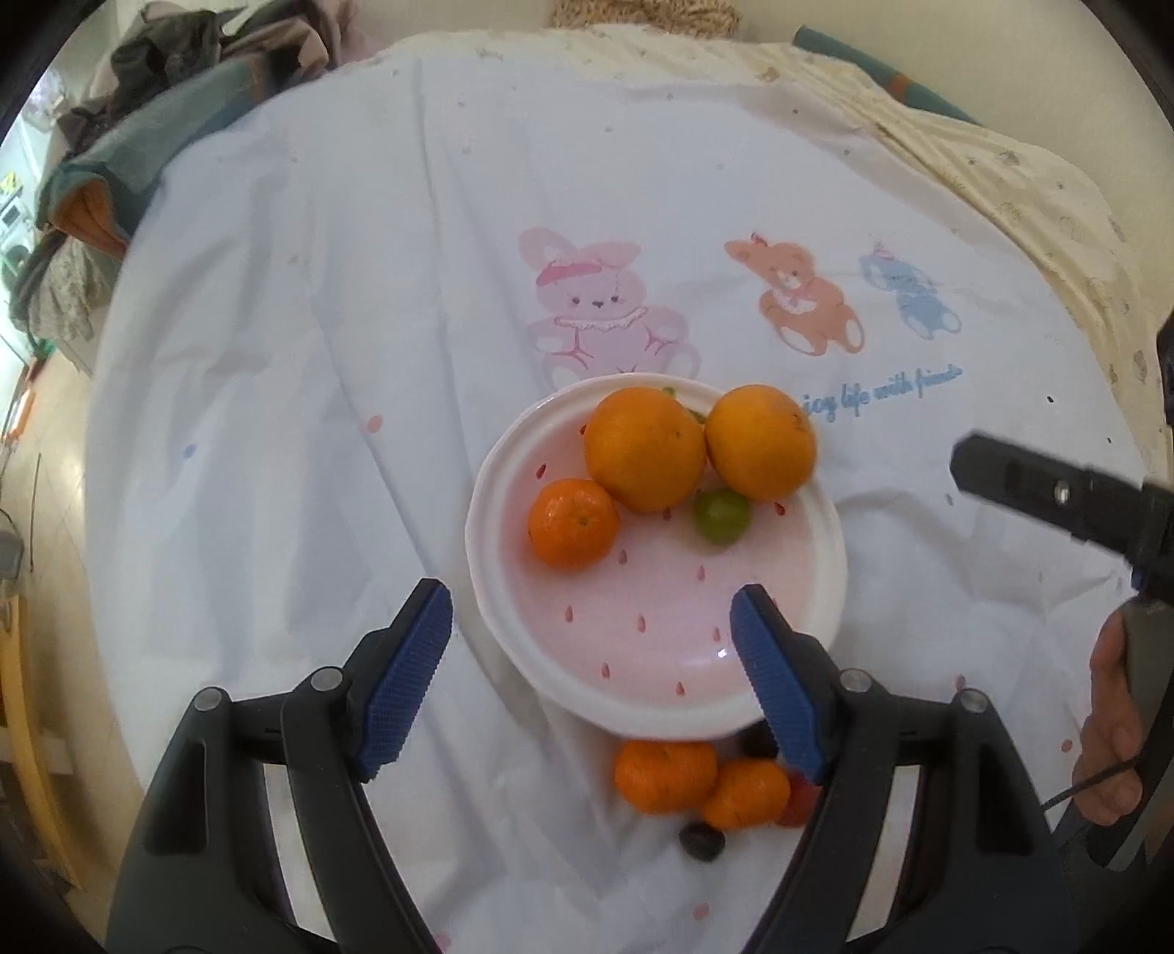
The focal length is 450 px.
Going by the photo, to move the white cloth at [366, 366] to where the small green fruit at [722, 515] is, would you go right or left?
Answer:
right
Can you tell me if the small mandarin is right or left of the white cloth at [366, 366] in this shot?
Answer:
right
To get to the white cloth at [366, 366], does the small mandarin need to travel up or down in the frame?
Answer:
up
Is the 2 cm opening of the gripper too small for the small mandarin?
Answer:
Yes.
